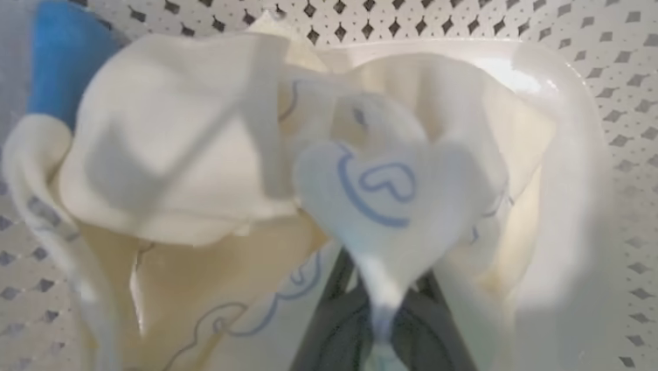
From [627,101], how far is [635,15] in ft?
0.109

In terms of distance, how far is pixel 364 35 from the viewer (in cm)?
20.2

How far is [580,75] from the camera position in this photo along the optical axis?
165 millimetres

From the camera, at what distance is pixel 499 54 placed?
197 mm

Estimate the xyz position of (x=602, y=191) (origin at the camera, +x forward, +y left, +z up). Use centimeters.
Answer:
(16.8, -11.7, -0.3)

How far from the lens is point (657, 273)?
0.470ft

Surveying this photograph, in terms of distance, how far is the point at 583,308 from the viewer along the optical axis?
178mm

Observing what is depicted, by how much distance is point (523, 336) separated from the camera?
19.2 cm

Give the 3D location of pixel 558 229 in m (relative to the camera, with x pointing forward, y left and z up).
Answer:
(0.187, -0.107, -0.021)

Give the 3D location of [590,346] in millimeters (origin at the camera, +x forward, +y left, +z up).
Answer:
(172, -114, -71)

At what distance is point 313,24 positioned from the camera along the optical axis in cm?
19.1

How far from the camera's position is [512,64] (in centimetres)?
19.5

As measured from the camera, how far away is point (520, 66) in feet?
0.631

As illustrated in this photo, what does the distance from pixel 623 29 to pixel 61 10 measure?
0.192m
